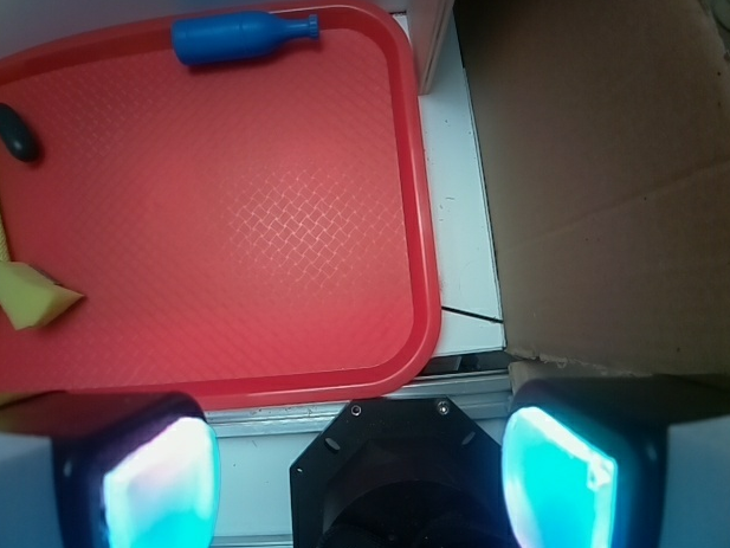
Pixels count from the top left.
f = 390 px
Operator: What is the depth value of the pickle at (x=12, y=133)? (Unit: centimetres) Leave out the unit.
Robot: 28.4
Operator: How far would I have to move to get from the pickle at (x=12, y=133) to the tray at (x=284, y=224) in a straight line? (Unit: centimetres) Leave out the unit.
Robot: 24.2
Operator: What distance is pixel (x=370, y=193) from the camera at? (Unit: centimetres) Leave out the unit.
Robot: 30.7
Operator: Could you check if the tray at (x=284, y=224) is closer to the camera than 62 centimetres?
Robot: Yes
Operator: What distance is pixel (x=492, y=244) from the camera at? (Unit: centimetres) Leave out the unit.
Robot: 30.8
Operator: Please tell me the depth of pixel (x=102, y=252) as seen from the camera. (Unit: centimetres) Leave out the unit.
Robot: 29.7
